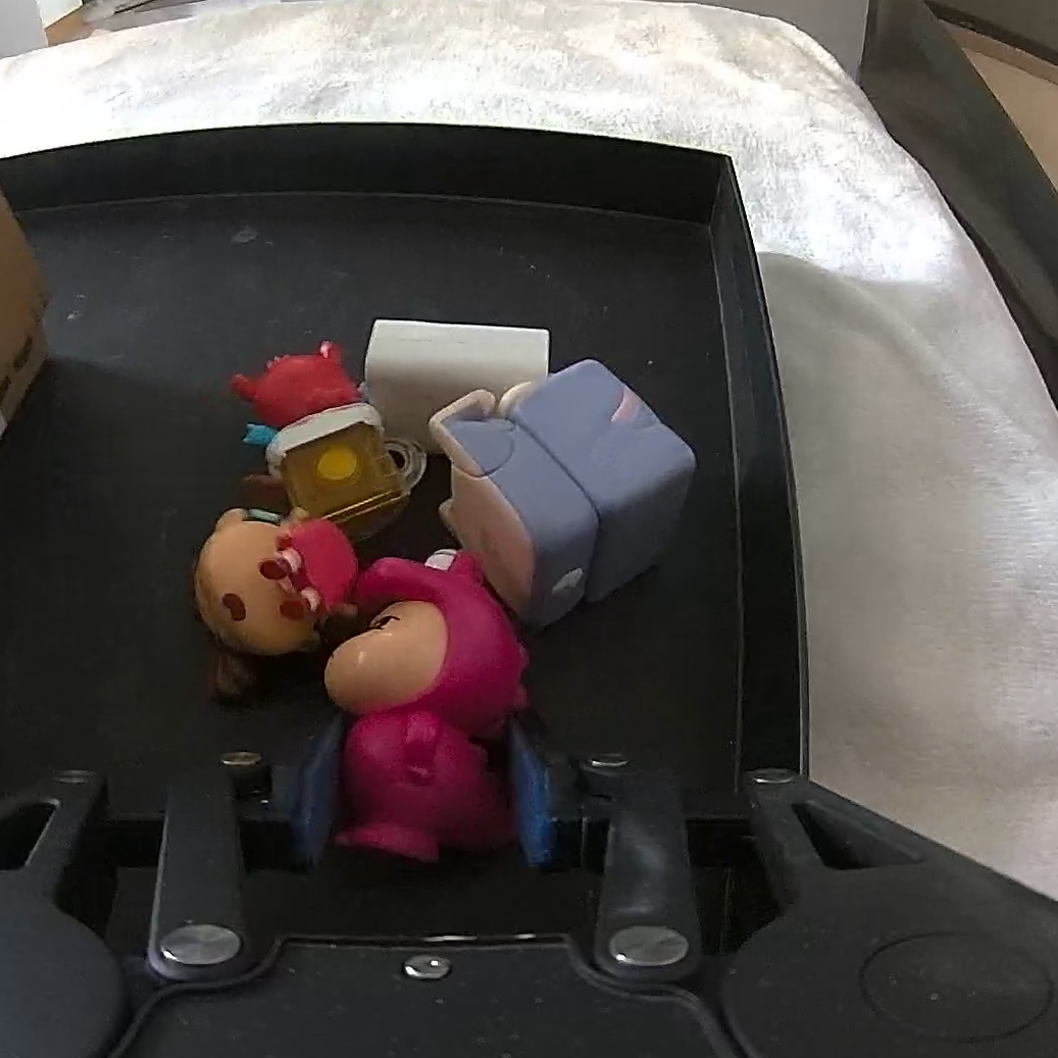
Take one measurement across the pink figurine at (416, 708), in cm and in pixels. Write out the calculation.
Real size ≈ 2.9 cm
Edge pixels: (352, 713), (526, 701)
Apparent size = √((526 − 352)² + (713 − 701)²) = 174 px
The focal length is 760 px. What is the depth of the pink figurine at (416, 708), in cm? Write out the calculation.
Distance = focal length × real size ÷ apparent size = 760 × 2.9 ÷ 174 = 12.7 cm
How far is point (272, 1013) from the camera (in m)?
0.049
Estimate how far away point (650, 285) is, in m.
0.234
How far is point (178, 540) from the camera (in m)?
0.185
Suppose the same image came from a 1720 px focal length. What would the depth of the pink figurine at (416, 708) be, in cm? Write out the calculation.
Distance = focal length × real size ÷ apparent size = 1720 × 2.9 ÷ 174 = 28.7 cm
